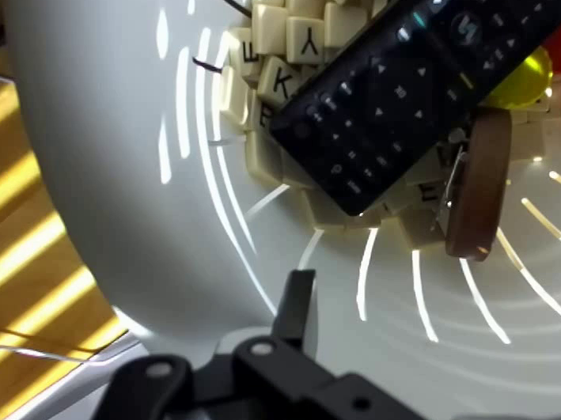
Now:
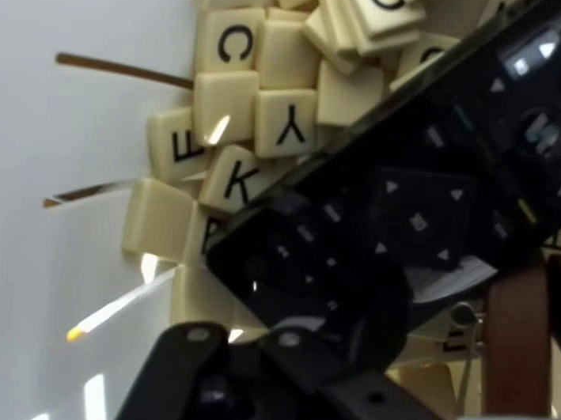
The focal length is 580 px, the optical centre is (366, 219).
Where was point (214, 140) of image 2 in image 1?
[264, 51]
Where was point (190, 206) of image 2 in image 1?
[252, 94]
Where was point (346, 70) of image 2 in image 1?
[341, 1]
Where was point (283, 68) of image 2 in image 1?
[303, 4]
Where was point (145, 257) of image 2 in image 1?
[226, 127]
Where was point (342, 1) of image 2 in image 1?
out of view
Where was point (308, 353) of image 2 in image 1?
on the gripper
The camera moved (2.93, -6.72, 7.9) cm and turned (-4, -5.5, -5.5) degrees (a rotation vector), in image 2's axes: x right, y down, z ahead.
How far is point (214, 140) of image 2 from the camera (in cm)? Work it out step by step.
Same point in image 1: (264, 51)
Lens distortion: small
With the camera's turn undone = (264, 51) rotated by (4, 5.5, 5.5) degrees = (337, 2)
Disparity in y = 2 − 140 = -138 px
Pixels from centre = 2 − 219 = -217 px
Depth = (focal length × move down − pixels from centre × move ahead) / disparity = (580 × (-6.72) − (-217) × 7.9) / (-138) = (-3897.6 − (-1714.3)) / (-138) = -2183.3 / (-138) = 15.8 cm
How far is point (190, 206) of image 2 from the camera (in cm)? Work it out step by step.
Same point in image 1: (252, 94)
Lens distortion: small
With the camera's turn undone = (252, 94) rotated by (4, 5.5, 5.5) degrees = (322, 45)
Disparity in y = 45 − 206 = -161 px
Pixels from centre = 45 − 219 = -174 px
Depth = (focal length × move down − pixels from centre × move ahead) / disparity = (580 × (-6.72) − (-174) × 7.9) / (-161) = (-3897.6 − (-1374.6)) / (-161) = -2523 / (-161) = 15.7 cm
